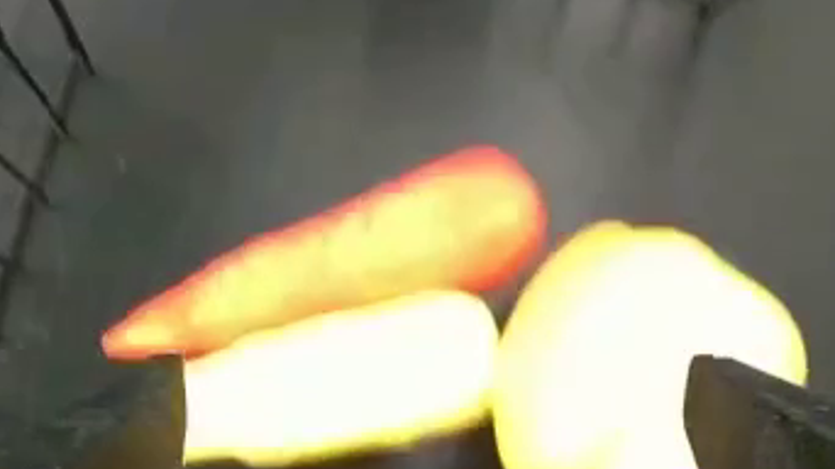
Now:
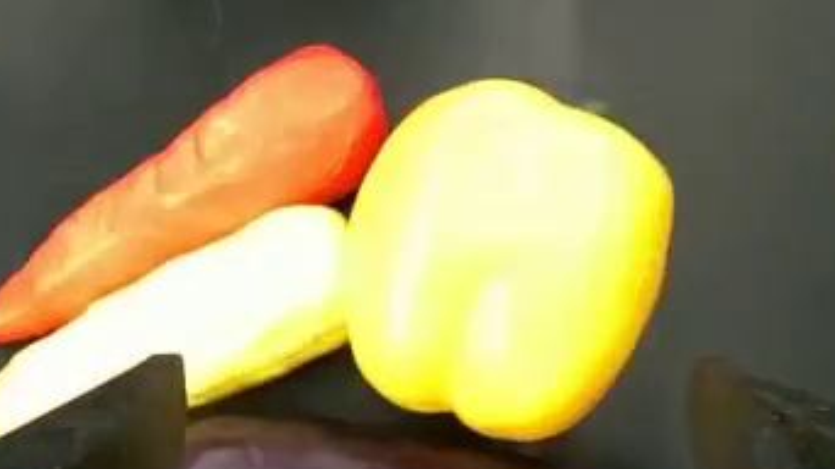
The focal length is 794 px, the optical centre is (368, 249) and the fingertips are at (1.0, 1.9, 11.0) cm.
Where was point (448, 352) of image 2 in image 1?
out of view
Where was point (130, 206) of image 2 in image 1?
[293, 257]
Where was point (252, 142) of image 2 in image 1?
[421, 227]
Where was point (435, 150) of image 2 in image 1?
[611, 284]
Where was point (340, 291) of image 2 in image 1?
[491, 386]
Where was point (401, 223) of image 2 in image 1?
[560, 336]
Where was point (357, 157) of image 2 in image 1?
[517, 261]
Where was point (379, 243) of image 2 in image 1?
[537, 349]
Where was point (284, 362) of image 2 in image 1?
[423, 437]
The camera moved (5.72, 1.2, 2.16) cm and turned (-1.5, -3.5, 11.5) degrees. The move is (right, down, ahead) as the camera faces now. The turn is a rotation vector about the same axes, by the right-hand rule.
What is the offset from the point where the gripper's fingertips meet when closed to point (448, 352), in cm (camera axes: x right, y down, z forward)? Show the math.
In image 1: out of view, so can't triangulate
Depth by eye ≈ 16.2 cm
Right of the camera = (x − centre x) × depth ÷ focal length = (448 − 368) × 16.2 ÷ 794 = 1.6 cm
Down from the camera = (y − centre y) × depth ÷ focal length = (352 − 249) × 16.2 ÷ 794 = 2.1 cm
Offset = (right, down, depth) − fingertips = (1.6, 2.1, 16.2) − (1.0, 1.9, 11.0) = (0.6, 0.2, 5.2) cm
Is that point where the fingertips would close? no
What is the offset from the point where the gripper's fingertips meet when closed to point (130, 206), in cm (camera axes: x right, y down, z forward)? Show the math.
In image 1: (293, 257)
Lens distortion: small
Corrected for the turn = (293, 257) rotated by (1.5, 3.5, -11.5) degrees = (342, 246)
Parallax in x = 342 − 130 = 212 px
Pixels from centre = 342 − 368 = -26 px
Depth = (focal length × move right − pixels from centre × move ahead) ÷ parallax = (794 × 5.72 − (-26) × 2.16) ÷ 212 = (4541.68 − (-56.16)) ÷ 212 = 4597.84 ÷ 212 = 21.7 cm
Right of the camera = (x − centre x) × depth ÷ focal length = (130 − 368) × 21.7 ÷ 794 = -6.5 cm
Down from the camera = (y − centre y) × depth ÷ focal length = (206 − 249) × 21.7 ÷ 794 = -1.2 cm
Offset = (right, down, depth) − fingertips = (-6.5, -1.2, 21.7) − (1.0, 1.9, 11.0) = (-7.5, -3.1, 10.7) cm
Is that point where the fingertips would close? no
